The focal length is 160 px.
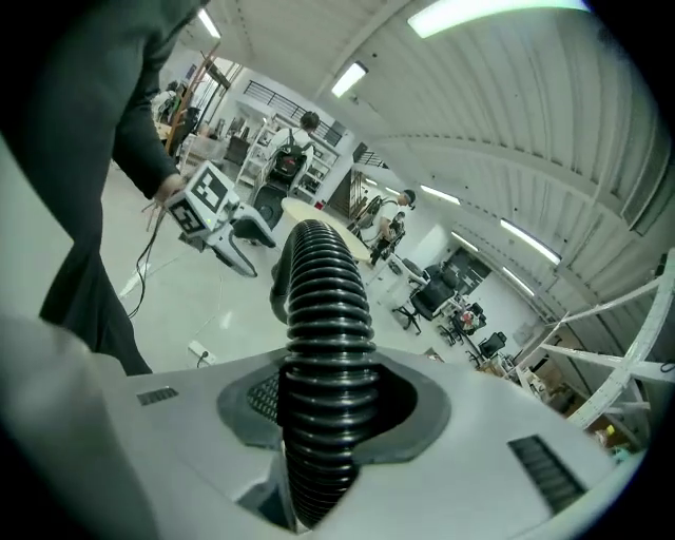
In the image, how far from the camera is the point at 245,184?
3377mm

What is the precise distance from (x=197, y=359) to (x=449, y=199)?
4551mm

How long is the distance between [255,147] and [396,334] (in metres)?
4.632

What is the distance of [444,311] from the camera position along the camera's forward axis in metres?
4.209

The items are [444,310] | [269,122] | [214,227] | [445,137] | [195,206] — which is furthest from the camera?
[444,310]

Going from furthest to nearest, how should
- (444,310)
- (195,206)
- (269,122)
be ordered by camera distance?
(444,310)
(269,122)
(195,206)

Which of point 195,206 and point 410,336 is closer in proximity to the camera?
point 195,206

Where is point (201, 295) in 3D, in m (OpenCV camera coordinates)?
(-1.014, 0.224, 0.997)

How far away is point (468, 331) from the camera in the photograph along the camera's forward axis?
132.50 inches

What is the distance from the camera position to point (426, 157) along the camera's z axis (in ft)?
9.396

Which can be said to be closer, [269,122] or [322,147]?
[269,122]

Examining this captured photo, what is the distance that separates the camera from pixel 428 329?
323.6 centimetres

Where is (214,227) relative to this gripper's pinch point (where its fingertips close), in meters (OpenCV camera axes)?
(-0.185, -0.115, 0.109)

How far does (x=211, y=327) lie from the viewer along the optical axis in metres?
0.884

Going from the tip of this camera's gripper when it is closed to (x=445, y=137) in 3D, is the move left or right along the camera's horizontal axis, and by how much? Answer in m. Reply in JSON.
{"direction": "right", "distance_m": 1.803}

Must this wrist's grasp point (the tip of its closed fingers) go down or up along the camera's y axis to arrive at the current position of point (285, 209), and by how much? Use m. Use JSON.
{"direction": "up", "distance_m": 0.515}

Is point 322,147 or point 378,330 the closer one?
point 378,330

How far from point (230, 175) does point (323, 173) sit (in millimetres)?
2354

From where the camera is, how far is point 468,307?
344.3 centimetres

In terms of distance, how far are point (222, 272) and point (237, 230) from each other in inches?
51.59

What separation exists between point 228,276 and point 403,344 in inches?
94.82

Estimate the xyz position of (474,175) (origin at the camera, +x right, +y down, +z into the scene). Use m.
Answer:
(2.566, -1.684, 2.167)

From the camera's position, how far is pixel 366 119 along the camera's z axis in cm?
290.0

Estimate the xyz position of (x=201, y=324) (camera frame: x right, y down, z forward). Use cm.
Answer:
(-89.6, 39.0, 85.4)

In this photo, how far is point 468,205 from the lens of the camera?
3167 millimetres

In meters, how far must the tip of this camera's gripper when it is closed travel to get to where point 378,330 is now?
2.202

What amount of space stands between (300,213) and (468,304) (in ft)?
15.685
